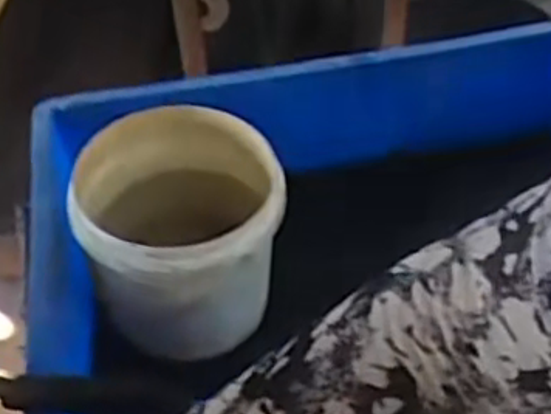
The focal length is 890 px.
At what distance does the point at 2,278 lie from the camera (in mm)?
1661

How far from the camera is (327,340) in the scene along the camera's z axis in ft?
1.071

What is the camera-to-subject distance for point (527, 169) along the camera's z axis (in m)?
1.001

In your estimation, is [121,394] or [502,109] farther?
[502,109]

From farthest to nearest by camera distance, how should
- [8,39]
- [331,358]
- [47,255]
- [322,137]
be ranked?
[8,39], [322,137], [47,255], [331,358]

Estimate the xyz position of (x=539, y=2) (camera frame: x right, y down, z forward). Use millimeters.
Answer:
(706, -546, 2329)

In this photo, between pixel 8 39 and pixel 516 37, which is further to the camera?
pixel 8 39

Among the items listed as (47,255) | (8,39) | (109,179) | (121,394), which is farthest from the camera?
(8,39)

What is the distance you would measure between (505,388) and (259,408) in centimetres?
9.0

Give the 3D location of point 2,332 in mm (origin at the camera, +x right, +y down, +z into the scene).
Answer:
(-477, 218, 1578)

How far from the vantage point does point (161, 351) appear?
73.7cm

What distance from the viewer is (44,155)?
745mm

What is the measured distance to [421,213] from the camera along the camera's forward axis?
3.379ft

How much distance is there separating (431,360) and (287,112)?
1.813ft

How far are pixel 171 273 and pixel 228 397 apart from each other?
0.962 feet

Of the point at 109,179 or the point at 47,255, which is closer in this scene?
the point at 47,255

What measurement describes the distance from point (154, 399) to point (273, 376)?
0.237 m

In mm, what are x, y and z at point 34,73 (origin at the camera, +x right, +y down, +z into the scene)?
(-413, -229, 1522)

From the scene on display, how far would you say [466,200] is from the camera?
1025mm

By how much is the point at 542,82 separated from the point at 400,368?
2.107 feet

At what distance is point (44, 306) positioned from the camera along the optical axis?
28.23 inches

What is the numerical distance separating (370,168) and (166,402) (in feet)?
1.453

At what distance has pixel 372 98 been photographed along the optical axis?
33.21 inches
